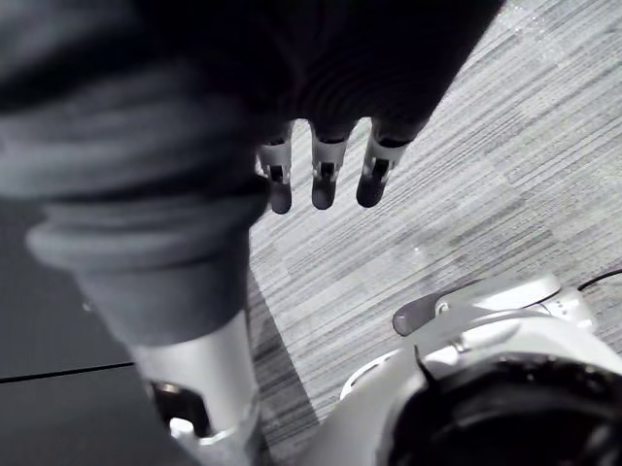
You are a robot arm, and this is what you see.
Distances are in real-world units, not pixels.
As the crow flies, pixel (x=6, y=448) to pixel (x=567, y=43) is 36.6 inches.
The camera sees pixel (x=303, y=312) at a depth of 24.8 inches.
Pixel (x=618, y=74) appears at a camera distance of 18.9 inches.
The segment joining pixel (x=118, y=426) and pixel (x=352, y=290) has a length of 16.8 inches.
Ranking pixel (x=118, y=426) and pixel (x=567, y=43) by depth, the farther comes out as pixel (x=567, y=43).
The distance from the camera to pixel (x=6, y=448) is 8.6 inches.
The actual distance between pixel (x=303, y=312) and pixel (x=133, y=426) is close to 14.7 inches.
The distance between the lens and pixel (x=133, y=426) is 12.1 inches.
